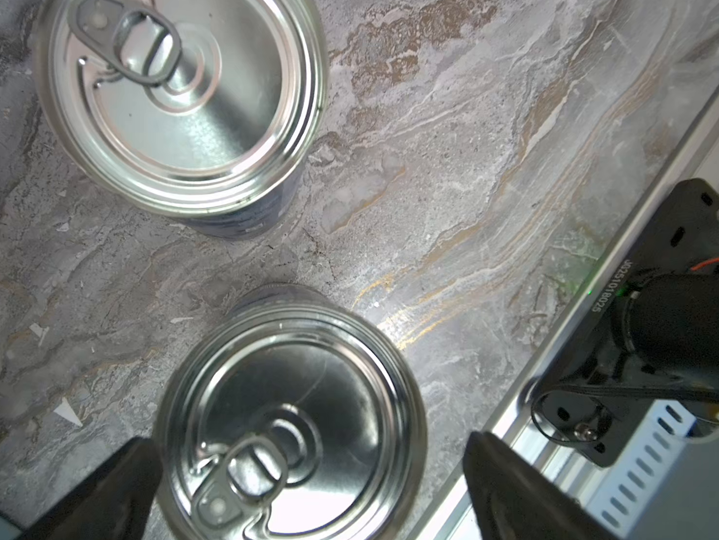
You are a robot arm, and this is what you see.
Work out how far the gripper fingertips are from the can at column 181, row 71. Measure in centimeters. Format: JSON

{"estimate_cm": 11.1}

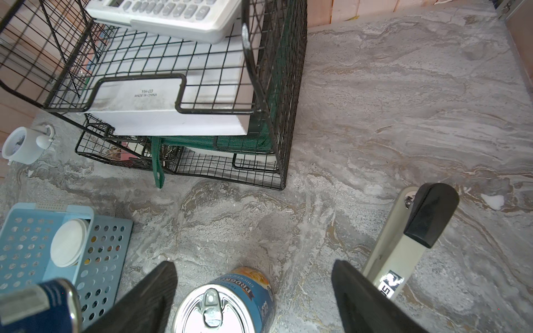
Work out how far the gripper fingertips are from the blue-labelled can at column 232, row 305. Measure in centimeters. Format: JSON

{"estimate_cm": 11.2}

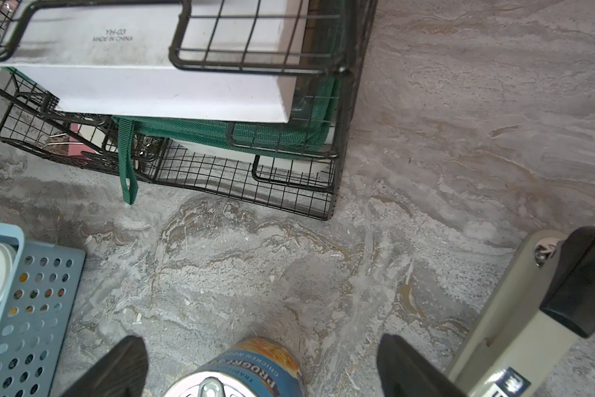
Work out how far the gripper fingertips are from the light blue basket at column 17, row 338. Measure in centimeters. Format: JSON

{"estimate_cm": 30.7}

